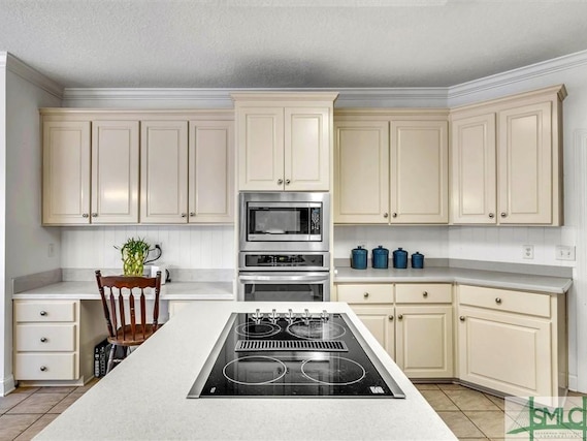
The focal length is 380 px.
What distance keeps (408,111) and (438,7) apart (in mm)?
1091

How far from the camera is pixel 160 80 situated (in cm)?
330

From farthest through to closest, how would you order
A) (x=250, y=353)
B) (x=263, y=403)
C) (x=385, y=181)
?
(x=385, y=181), (x=250, y=353), (x=263, y=403)

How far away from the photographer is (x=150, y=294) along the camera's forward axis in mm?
3045

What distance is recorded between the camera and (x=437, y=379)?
306cm

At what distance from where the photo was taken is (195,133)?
3.23m

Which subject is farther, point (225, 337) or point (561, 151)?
point (561, 151)

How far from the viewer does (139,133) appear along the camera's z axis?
10.6ft

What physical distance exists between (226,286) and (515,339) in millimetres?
2244

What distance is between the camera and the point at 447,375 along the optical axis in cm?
304

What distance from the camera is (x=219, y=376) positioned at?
1022 millimetres

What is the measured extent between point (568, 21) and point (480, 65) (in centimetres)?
69

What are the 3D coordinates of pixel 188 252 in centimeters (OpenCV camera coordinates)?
(-99, 30, 351)

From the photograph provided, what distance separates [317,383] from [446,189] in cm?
272

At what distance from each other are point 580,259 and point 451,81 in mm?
1781

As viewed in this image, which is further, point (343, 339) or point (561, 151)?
point (561, 151)

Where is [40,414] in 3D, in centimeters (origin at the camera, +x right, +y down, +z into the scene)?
(-174, 134, 254)

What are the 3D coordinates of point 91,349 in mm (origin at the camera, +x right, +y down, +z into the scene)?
(-1709, 1089, 3122)

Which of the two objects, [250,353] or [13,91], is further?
[13,91]

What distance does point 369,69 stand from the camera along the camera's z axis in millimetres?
3125

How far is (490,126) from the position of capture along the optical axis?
306 centimetres

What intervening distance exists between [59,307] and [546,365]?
3553mm

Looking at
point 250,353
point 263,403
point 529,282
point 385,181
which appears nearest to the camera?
point 263,403
